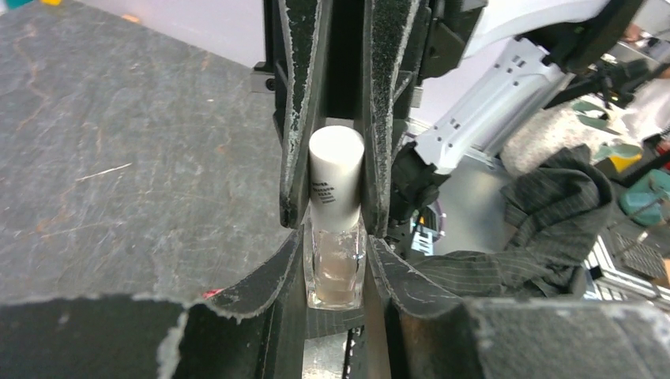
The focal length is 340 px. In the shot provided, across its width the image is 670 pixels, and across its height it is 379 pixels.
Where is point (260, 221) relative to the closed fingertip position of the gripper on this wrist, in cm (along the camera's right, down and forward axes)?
(-12.0, 2.8, 36.9)

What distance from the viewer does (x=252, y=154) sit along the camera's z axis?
0.595m

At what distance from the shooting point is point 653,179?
2480 mm

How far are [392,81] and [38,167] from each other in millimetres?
545

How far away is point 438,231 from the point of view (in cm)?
62.6

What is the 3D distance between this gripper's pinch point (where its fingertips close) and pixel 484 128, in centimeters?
37.7

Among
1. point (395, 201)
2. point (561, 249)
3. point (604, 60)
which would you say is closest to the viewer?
point (395, 201)

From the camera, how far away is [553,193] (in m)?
0.665

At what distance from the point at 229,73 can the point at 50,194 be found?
15.55 inches

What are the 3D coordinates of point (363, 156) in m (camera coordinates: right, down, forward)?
(0.006, -0.009, 0.094)

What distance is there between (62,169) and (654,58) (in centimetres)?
115.5

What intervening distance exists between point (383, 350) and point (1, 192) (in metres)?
0.544

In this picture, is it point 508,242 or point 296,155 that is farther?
point 508,242

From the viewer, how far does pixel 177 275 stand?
429mm

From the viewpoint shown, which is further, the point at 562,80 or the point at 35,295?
the point at 562,80

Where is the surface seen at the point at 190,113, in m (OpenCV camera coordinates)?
(-0.266, -0.137, 0.602)

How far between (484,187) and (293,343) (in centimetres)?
76.9

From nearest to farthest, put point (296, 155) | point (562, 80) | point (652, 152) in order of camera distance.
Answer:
point (296, 155) → point (562, 80) → point (652, 152)

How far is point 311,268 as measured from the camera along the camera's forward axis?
4.61 inches

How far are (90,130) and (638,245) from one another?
9.700 feet

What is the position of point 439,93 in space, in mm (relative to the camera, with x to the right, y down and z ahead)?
(226, -221, 775)

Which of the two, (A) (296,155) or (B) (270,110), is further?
(B) (270,110)

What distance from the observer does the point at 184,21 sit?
731mm

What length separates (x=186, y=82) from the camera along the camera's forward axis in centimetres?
64.6

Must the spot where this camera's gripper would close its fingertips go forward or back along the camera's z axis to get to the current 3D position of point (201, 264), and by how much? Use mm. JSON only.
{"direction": "forward", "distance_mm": 297}

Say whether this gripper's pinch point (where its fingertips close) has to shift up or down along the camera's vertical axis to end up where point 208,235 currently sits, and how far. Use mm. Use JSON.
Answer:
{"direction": "down", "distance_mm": 45}

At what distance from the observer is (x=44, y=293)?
0.369m
